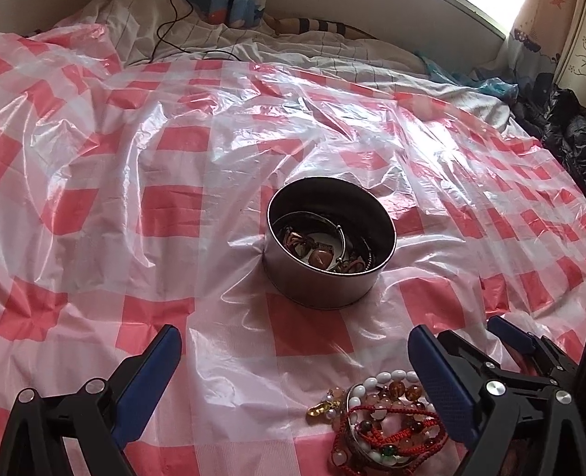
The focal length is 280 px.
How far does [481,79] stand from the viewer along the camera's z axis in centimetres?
94.8

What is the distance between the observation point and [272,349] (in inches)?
6.61

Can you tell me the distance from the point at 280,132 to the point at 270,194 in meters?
0.133

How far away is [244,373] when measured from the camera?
151 millimetres

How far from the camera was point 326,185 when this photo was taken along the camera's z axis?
0.235m

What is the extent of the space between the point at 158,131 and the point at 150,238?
0.148 meters

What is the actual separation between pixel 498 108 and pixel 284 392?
1146 mm

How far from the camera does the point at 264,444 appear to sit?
119 mm

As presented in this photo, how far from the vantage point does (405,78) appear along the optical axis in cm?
66.5

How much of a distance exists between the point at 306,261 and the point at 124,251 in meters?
0.144

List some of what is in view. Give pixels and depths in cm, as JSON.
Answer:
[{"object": "red-and-white checked plastic sheet", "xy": [158, 212], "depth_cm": 22.2}]

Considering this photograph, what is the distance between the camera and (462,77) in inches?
39.18

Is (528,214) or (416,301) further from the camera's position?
(528,214)

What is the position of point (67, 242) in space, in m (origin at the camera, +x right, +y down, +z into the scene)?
(-0.187, 0.002, 0.180)

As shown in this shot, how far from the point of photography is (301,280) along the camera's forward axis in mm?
185

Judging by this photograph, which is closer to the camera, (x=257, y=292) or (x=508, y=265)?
(x=257, y=292)

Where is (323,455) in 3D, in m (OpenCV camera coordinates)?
(0.017, 0.119, 0.121)

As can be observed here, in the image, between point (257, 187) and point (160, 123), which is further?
point (160, 123)
